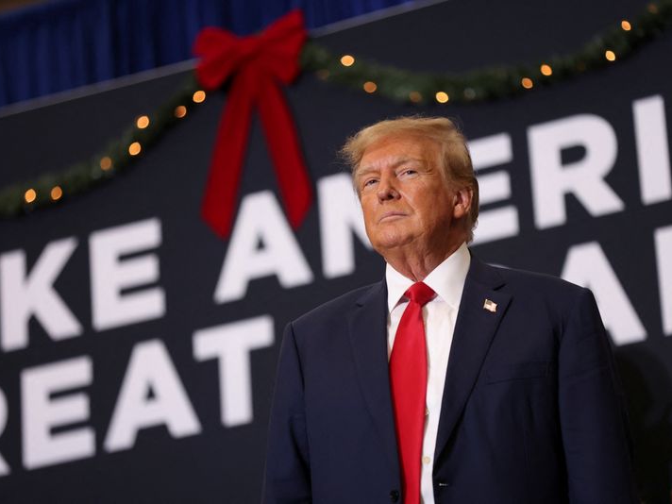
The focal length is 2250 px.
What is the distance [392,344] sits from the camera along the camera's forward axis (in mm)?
4497

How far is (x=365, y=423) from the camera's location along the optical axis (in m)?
4.34

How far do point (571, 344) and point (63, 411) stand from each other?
3828mm

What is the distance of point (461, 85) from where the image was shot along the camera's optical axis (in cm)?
703

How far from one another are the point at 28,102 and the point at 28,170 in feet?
1.79

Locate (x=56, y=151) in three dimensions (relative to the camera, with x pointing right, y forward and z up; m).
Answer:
(-1.04, 8.35, 0.37)

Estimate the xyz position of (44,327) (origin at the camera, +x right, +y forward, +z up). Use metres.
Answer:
(-1.04, 8.03, -0.27)

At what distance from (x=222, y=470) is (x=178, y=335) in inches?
21.6

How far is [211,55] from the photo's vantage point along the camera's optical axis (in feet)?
25.8

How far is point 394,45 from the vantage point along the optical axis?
7393 mm

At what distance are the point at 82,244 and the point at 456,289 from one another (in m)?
3.71

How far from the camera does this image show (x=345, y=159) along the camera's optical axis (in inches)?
290

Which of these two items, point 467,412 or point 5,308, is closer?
point 467,412

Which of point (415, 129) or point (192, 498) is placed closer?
point (415, 129)

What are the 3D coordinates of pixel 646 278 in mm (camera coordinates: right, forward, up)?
(877, 6352, -76)

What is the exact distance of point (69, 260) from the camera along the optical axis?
26.4ft

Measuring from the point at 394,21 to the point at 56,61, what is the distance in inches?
80.2

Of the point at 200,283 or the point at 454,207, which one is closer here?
the point at 454,207

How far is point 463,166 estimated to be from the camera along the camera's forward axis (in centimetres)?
473

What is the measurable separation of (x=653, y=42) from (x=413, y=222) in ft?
7.41

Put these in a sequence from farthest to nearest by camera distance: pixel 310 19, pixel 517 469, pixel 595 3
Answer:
pixel 310 19 > pixel 595 3 > pixel 517 469

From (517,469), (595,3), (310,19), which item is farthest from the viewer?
(310,19)

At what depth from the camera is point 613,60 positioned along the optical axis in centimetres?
664
